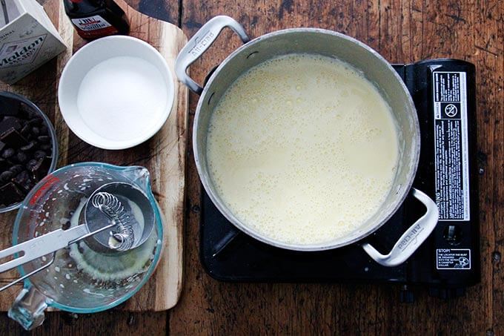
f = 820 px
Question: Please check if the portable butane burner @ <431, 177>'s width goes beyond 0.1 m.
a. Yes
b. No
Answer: a

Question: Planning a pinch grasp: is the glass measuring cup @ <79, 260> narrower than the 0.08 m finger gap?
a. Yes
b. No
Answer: b

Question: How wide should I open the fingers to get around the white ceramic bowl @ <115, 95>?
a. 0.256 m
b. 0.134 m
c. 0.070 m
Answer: b

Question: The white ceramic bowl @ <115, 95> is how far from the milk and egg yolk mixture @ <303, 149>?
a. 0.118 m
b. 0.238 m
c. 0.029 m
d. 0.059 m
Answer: b

